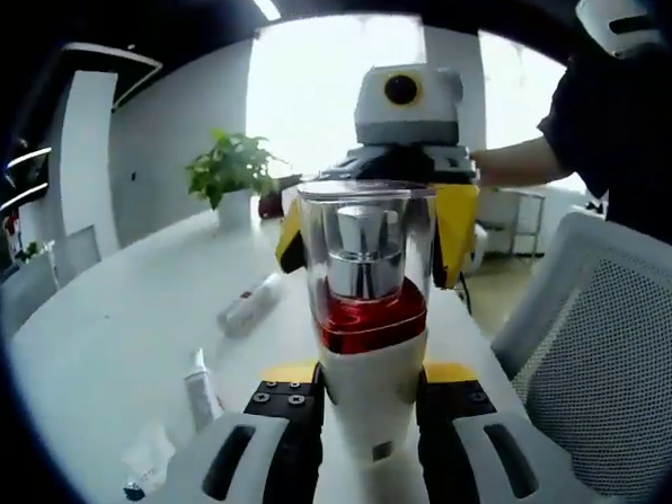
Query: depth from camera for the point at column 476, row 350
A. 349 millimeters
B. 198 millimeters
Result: B. 198 millimeters
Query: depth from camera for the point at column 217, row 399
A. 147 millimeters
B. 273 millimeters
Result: A. 147 millimeters
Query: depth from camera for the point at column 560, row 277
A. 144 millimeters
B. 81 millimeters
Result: A. 144 millimeters
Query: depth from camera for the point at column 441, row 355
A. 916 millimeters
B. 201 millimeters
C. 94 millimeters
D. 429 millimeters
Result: B. 201 millimeters
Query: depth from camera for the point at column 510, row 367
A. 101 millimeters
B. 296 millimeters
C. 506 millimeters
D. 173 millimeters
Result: D. 173 millimeters
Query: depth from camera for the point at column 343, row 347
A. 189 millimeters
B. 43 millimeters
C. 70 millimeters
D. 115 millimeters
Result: C. 70 millimeters
